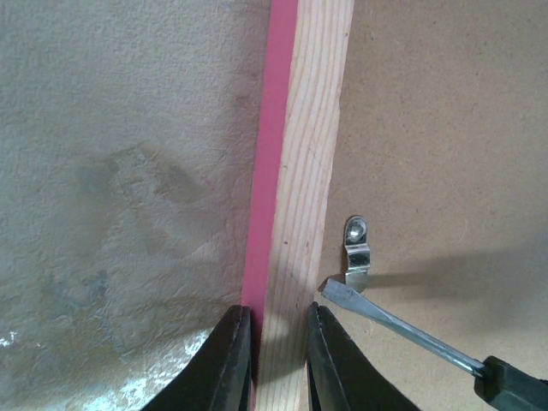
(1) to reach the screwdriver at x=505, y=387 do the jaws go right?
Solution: Yes
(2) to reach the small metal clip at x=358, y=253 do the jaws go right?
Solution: Yes
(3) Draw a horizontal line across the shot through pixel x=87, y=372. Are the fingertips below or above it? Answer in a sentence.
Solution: The fingertips appear above pixel x=87, y=372 in the shot.
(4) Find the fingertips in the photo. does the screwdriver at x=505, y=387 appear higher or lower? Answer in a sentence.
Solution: The screwdriver at x=505, y=387 is lower in the photo.
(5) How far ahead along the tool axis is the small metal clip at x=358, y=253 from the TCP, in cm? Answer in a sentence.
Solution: Counting only the direction the gripper points, the small metal clip at x=358, y=253 is ahead of the jaw tips by 1.4 centimeters.
